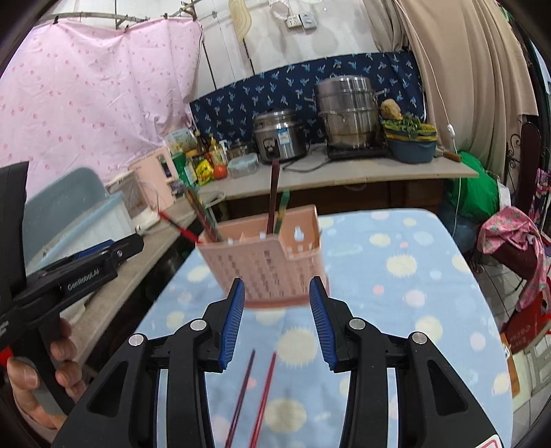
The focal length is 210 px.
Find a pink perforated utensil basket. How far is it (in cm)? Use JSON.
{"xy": [276, 268], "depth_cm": 30.5}
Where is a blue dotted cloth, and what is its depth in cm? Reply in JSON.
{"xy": [400, 273], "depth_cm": 33.2}
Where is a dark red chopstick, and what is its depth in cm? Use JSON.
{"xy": [247, 374], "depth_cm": 25.6}
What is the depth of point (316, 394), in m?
0.209
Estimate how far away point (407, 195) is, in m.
0.754
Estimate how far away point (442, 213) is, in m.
0.805
